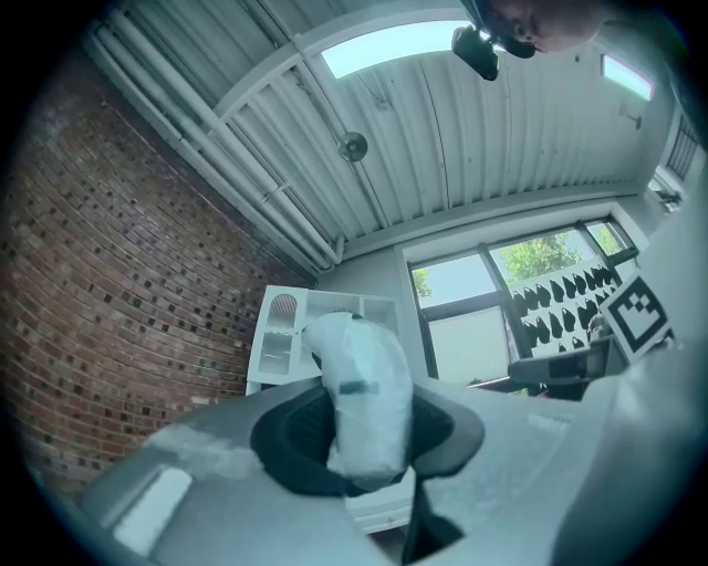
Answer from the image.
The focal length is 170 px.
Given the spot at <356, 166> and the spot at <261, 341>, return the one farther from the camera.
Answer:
The spot at <356, 166>
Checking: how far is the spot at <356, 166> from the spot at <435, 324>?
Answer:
1.73 metres
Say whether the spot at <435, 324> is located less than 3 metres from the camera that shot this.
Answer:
Yes
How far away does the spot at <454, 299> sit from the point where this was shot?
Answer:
1.62 metres
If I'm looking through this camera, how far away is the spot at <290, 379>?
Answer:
0.83 metres
